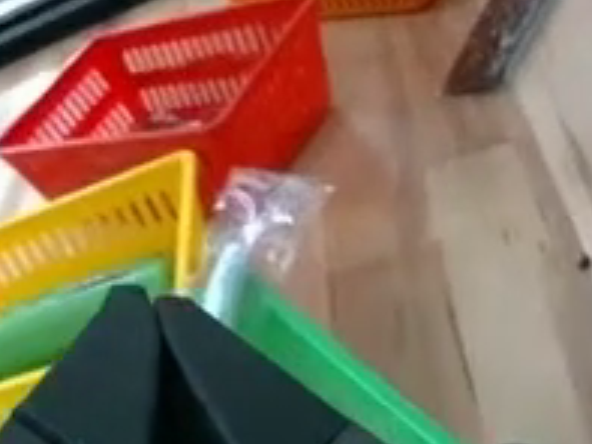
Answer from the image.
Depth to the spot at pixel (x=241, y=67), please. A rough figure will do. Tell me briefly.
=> 566 millimeters from the camera.
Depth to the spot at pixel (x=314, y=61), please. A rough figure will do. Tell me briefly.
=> 517 millimeters from the camera.
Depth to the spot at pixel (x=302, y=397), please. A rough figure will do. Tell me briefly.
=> 80 millimeters from the camera.
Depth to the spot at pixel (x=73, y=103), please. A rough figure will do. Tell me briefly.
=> 588 millimeters from the camera.
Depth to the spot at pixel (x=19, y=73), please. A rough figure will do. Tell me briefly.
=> 816 millimeters from the camera.
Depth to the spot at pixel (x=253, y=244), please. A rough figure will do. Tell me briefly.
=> 320 millimeters from the camera.
